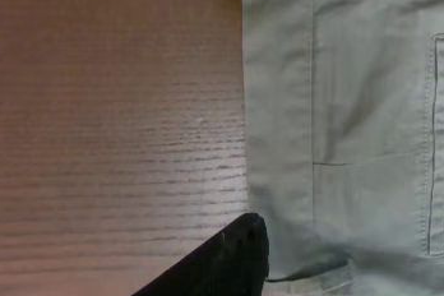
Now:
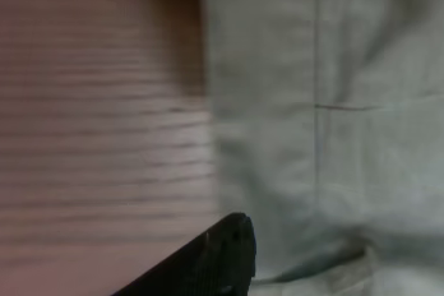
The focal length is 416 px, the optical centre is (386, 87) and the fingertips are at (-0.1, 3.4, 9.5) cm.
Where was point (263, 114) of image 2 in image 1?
[279, 168]
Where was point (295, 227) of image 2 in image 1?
[300, 244]
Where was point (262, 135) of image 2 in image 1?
[278, 182]
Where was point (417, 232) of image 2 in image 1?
[384, 250]
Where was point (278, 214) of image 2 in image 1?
[289, 235]
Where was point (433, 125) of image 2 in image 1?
[390, 174]
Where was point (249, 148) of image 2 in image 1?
[270, 191]
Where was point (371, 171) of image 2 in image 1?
[350, 206]
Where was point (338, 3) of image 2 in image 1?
[326, 98]
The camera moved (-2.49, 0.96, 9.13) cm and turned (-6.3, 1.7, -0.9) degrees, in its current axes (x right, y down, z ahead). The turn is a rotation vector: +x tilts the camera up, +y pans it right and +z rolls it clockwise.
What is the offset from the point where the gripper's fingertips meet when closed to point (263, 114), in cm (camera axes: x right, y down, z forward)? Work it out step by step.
Same point in image 1: (279, 168)
Lens distortion: small
With the camera's turn undone = (279, 168) rotated by (6.3, -1.7, 0.9) degrees = (267, 120)
Disparity in y = 120 - 114 = 6 px, too small to triangulate
Estimated depth ≈ 15.2 cm
Right of the camera = (x - centre x) × depth / focal length = (263 - 386) × 15.2 / 416 = -4.5 cm
Down from the camera = (y - centre y) × depth / focal length = (114 - 87) × 15.2 / 416 = 1.0 cm
From the fingertips = (right, down, depth) - fingertips = (-4.5, 1.0, 15.2) - (-0.1, 3.4, 9.5) = (-4.4, -2.4, 5.7) cm
Between the fingers? no
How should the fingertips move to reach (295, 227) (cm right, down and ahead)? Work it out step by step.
Same point in image 1: (300, 244)
Lens distortion: small
With the camera's turn undone = (300, 244) rotated by (6.3, -1.7, 0.9) degrees = (288, 193)
Disparity in y = 193 - 227 = -34 px
Pixels from centre = 193 - 87 = 106 px
Depth = (focal length × move down - pixels from centre × move ahead) / disparity = (416 × 0.96 - 106 × 9.13) / (-34) = (399.36 - 967.78) / (-34) = -568.42 / (-34) = 16.7 cm
Right of the camera = (x - centre x) × depth / focal length = (295 - 386) × 16.7 / 416 = -3.7 cm
Down from the camera = (y - centre y) × depth / focal length = (227 - 87) × 16.7 / 416 = 5.6 cm
From the fingertips = (right, down, depth) - fingertips = (-3.7, 5.6, 16.7) - (-0.1, 3.4, 9.5) = (-3.6, 2.2, 7.2) cm
Between the fingers? no
